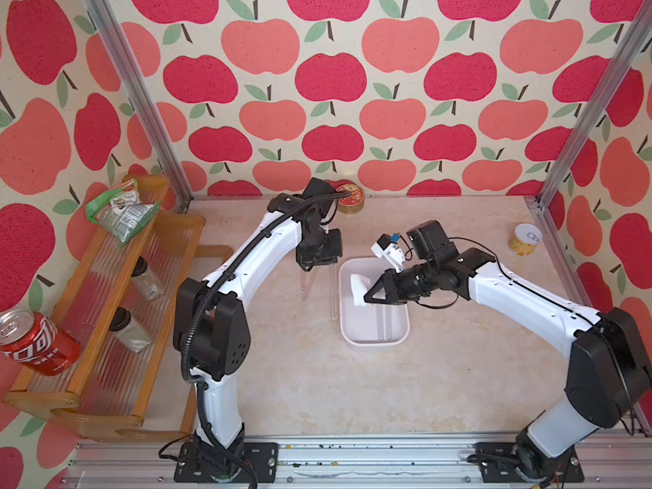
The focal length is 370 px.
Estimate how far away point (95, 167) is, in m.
0.821
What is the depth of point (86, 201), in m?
0.778
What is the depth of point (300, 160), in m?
1.165
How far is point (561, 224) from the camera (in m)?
1.171
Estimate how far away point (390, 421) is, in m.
0.805
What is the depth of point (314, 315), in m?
0.966
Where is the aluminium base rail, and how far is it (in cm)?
(352, 483), 74.3 cm
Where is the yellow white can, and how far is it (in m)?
(526, 238), 1.057 m
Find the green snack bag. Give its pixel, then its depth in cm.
(120, 210), 74.3 cm
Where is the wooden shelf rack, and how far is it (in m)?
(107, 309), 0.656 m
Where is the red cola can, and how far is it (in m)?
(32, 338), 0.516 m
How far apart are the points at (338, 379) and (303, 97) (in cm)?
72.5
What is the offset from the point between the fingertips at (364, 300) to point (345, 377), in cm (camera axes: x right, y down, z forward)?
-4.1, 19.2, 6.3
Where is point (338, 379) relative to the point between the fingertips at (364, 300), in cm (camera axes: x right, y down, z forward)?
-5.7, 19.4, 6.0
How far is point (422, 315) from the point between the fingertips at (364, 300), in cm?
24.0
